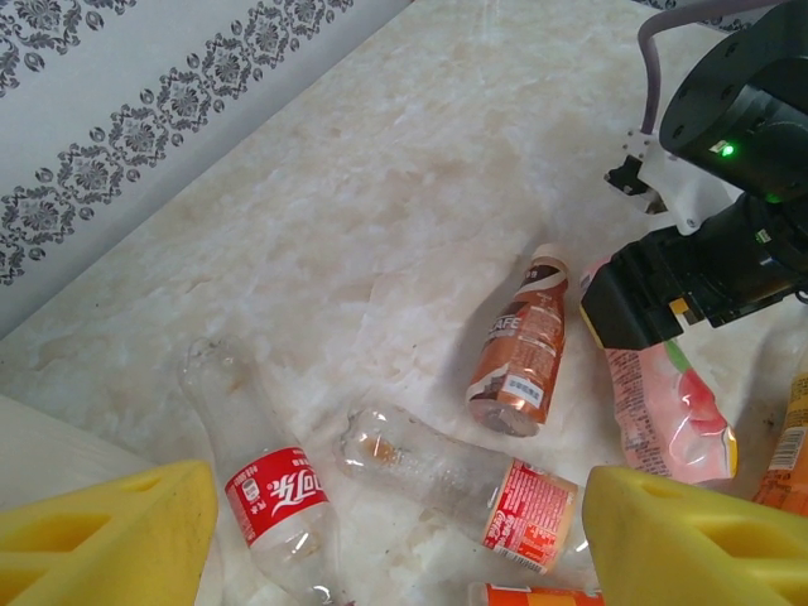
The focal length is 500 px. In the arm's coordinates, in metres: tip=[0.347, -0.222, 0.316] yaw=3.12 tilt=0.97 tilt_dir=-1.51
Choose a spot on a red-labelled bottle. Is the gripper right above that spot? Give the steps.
Red-labelled bottle: at (272, 499)
Going straight down, the gripper lands at: (446, 558)
Offset right in the image ≈ -0.113 m
Offset up in the image ≈ 0.033 m
Image right, in the arm's axes = (cos(yaw), sin(yaw)) = (cos(3.12), sin(3.12)) = (-1.000, 0.022)
Image up, in the arm's axes = (-sin(yaw), cos(yaw)) = (-0.022, -1.000)
Move = offset right × image right + offset up × image up = -0.113 × (-1.000, 0.022) + 0.033 × (-0.022, -1.000) = (0.112, -0.035) m
New position = tip + move = (0.347, -0.222) + (0.112, -0.035) = (0.459, -0.257) m
Length of the move = √(0.112² + (-0.035)²) = 0.117 m
Lined up (within 0.02 m)? 0.117 ≥ 0.02, so no
